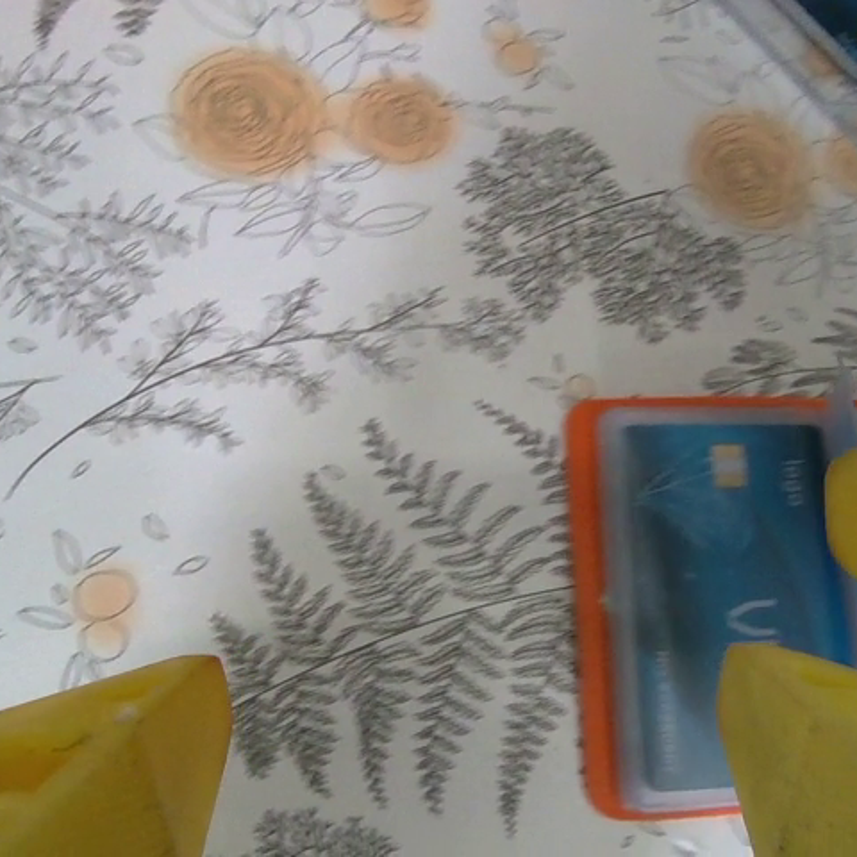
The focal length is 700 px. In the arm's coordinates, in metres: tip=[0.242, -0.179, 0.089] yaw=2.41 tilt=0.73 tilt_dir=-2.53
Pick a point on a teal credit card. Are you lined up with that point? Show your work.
Teal credit card: pixel (734, 566)
Spot straight below the gripper: (411, 653)
Offset right in the picture ≈ 0.078 m
Offset up in the picture ≈ 0.019 m
Picture right, in the arm's axes = (cos(yaw), sin(yaw)) = (cos(2.41), sin(2.41)) = (-0.744, 0.668)
Picture up, in the arm's axes = (-sin(yaw), cos(yaw)) = (-0.668, -0.744)
Move = offset right × picture right + offset up × picture up = 0.078 × (-0.744, 0.668) + 0.019 × (-0.668, -0.744) = (-0.071, 0.038) m
Target = tip + move = (0.242, -0.179) + (-0.071, 0.038) = (0.171, -0.141) m
Distance to move = √((-0.071)² + 0.038²) = 0.081 m
Lined up (within 0.02 m)? 0.081 ≥ 0.02, so no
